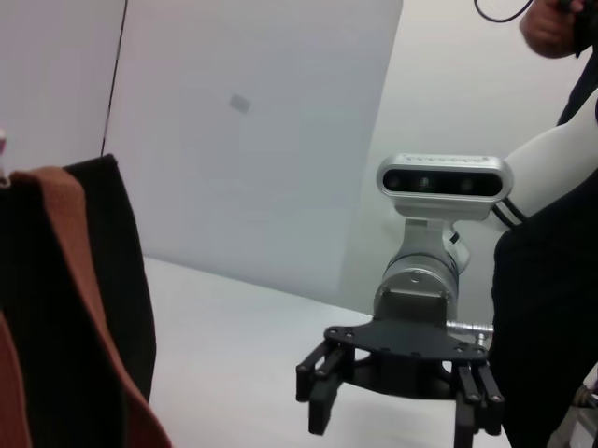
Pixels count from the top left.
Please report the distance between the lens and pixel <223, 383>. Report lengths in cm. Reply in plain English.
Pixel <223, 383> sits 52 cm from the camera.
Tell me: pixel <178, 21> or pixel <482, 273>, which is nearer the camera? Reply in plain English.
Between pixel <178, 21> and pixel <482, 273>, the one that comes first in depth is pixel <178, 21>.
depth of pixel <468, 121>
Report lengths in cm. Reply in plain English.
From the viewpoint of this photo, pixel <468, 121> is 164 cm away.
Depth reading at pixel <97, 99> (cm)? Reply in plain English.
The distance from the camera to pixel <97, 99> is 87 cm.
depth from camera for pixel <366, 21>
Report lengths in cm. Reply in plain English.
Pixel <366, 21> sits 81 cm from the camera.
